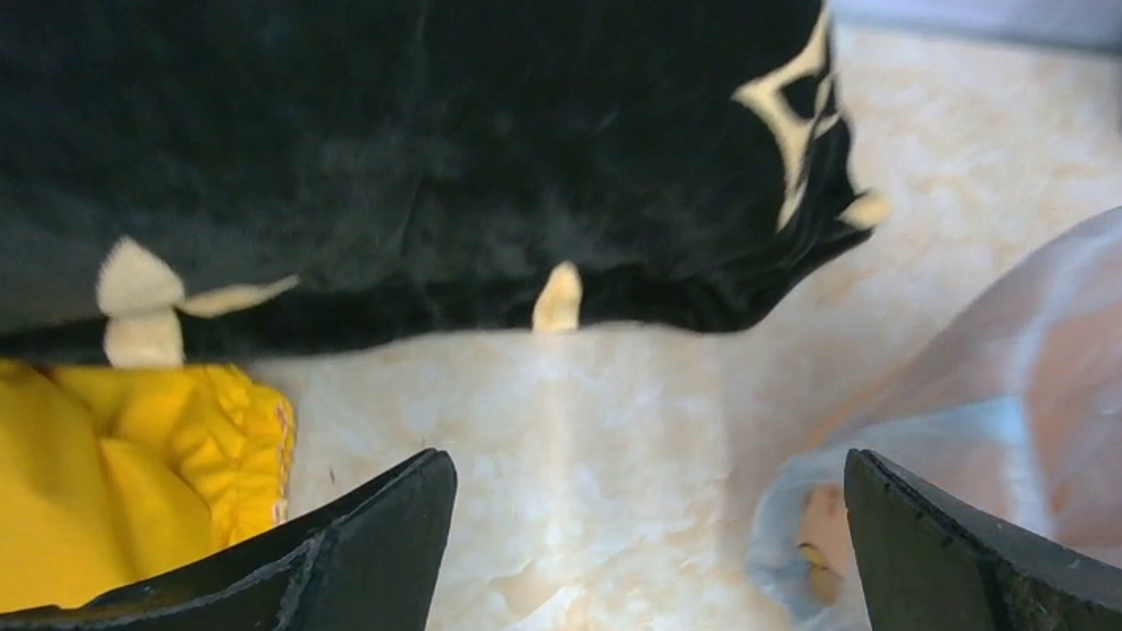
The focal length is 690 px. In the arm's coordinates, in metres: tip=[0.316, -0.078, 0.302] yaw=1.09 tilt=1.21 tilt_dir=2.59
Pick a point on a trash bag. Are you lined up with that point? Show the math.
Trash bag: at (1094, 410)
Going straight down, the gripper lands at: (559, 562)
Error right in the image ≈ 0.279 m
Error up in the image ≈ 0.075 m
Image right, in the arm's axes = (cos(yaw), sin(yaw)) = (cos(1.09), sin(1.09)) = (0.462, 0.887)
Image up, in the arm's axes = (-sin(yaw), cos(yaw)) = (-0.887, 0.462)
Move = error right · image right + error up · image up = 0.279 · (0.462, 0.887) + 0.075 · (-0.887, 0.462) = (0.062, 0.282) m
Goal = tip + move = (0.316, -0.078) + (0.062, 0.282) = (0.378, 0.204) m
Length of the move = √(0.062² + 0.282²) = 0.289 m
Lined up (within 0.02 m)? 0.289 ≥ 0.02, so no
